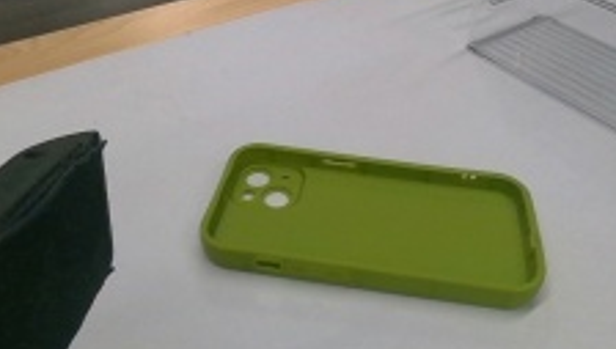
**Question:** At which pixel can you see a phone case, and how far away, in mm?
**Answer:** [375, 221], 292mm

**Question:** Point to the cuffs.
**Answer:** Not visible

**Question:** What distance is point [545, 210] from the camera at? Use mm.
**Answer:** 304

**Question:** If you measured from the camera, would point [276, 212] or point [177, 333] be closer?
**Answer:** point [177, 333]

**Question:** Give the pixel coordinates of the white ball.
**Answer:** Not in view

